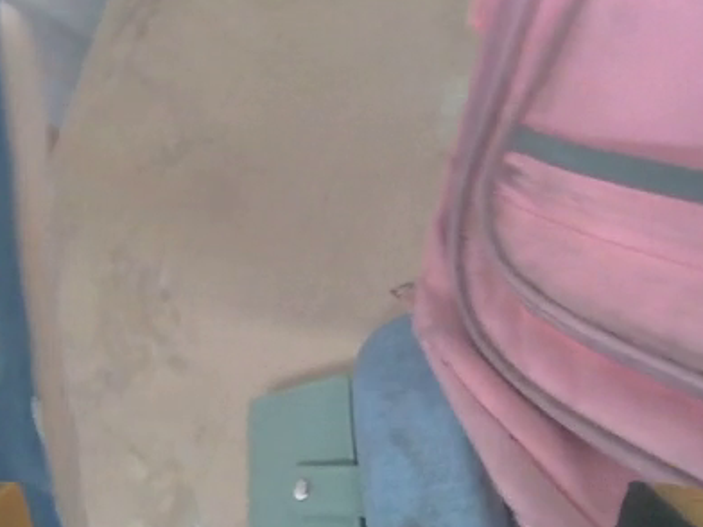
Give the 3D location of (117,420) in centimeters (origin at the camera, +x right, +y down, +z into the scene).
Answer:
(-15.8, 10.6, 46.9)

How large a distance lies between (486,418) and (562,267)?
0.184ft

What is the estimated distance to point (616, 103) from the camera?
24.1cm

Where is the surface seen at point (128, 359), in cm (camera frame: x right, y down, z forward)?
(-15.5, 6.6, 48.2)

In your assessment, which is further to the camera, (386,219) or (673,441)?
(386,219)

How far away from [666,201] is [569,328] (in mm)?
48

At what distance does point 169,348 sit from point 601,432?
1.010 feet

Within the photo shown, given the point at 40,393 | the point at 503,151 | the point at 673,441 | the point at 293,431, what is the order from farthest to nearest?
the point at 293,431 > the point at 503,151 > the point at 673,441 > the point at 40,393

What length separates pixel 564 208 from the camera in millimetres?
239

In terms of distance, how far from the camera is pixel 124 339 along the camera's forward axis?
0.493 meters

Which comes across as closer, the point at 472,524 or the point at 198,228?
the point at 472,524

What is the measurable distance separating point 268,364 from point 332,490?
0.329 ft

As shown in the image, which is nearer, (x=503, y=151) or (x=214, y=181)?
(x=503, y=151)

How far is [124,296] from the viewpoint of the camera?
509 mm

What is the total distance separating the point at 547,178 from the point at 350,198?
169mm

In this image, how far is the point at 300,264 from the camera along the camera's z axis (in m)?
0.409

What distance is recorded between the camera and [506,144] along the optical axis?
26.3 cm

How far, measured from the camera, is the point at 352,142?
41.3 cm

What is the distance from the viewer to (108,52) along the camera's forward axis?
0.650 meters

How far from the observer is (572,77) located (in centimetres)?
25.7

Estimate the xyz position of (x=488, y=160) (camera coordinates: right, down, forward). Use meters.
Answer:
(0.051, -0.039, 0.268)

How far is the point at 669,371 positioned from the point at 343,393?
173 millimetres

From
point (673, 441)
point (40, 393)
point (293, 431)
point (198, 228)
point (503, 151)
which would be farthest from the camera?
point (198, 228)
